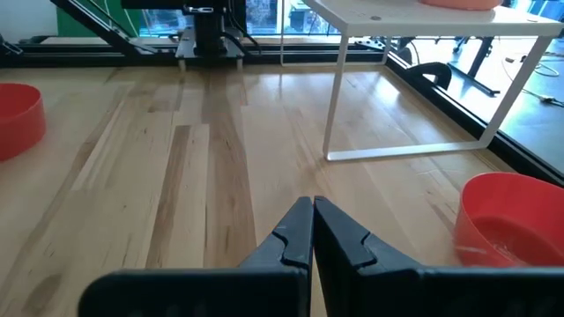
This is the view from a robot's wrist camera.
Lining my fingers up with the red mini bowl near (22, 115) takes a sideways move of 29.8 centimeters to the left.
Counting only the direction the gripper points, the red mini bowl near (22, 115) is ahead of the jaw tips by 20.9 centimeters.
